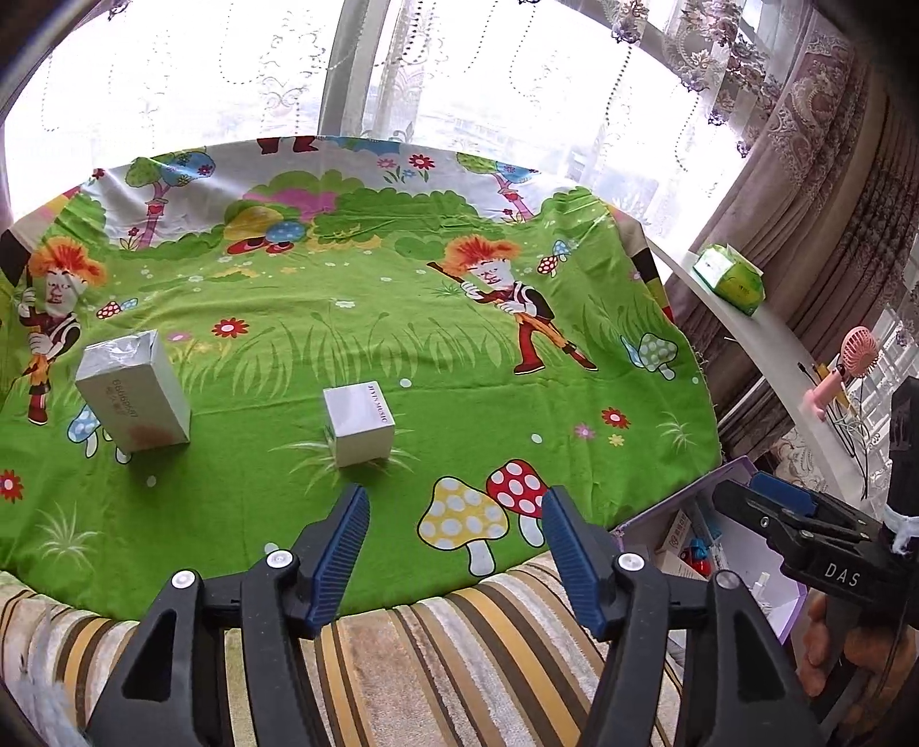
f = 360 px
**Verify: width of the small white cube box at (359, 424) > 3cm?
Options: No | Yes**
Yes

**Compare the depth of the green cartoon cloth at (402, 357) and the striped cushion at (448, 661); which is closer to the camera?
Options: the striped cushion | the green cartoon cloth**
the striped cushion

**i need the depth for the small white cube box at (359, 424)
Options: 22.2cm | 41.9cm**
22.2cm

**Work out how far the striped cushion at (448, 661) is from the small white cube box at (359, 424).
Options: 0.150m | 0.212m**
0.150m

